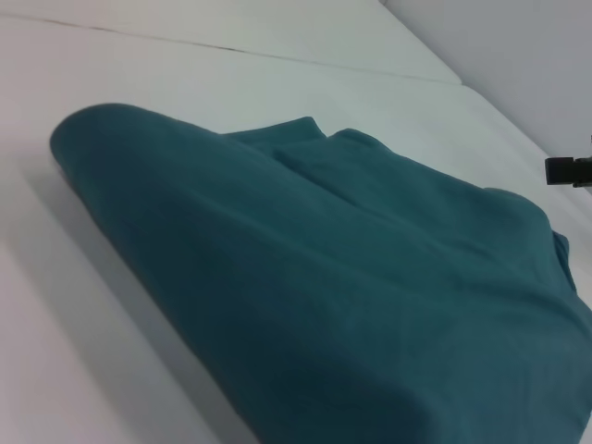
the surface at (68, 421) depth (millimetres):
177
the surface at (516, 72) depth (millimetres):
759
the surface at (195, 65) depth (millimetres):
397
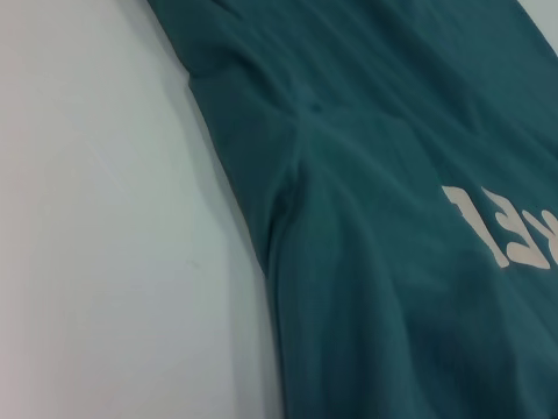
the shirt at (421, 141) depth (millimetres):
393
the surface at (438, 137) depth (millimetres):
404
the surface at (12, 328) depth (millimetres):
204
